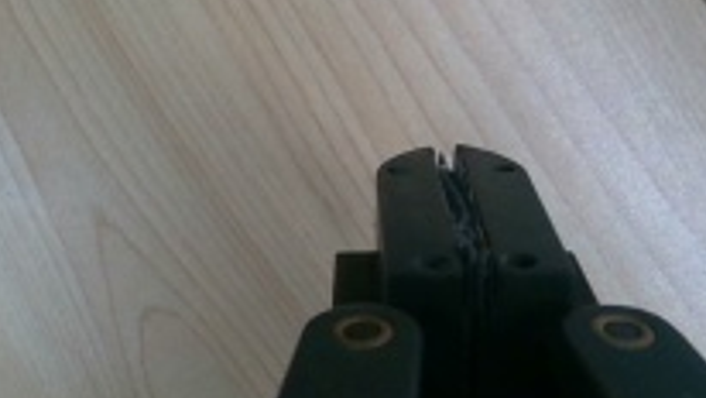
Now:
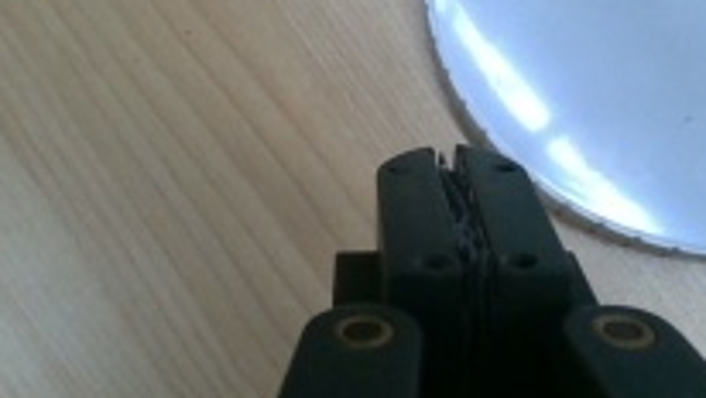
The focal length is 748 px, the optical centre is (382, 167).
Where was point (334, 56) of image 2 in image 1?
out of view
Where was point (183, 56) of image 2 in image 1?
out of view
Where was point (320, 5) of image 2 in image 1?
out of view
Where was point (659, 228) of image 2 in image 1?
out of view
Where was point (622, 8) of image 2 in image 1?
out of view
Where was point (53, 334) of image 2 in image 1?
[186, 125]
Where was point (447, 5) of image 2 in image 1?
out of view
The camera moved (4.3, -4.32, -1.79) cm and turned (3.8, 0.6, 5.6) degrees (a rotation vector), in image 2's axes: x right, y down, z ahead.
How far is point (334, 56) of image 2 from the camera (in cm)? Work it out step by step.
Match in image 1: out of view, so can't triangulate
Depth ≈ 22.9 cm
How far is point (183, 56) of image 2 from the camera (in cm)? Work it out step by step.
Match in image 1: out of view, so can't triangulate
Depth ≈ 23.5 cm
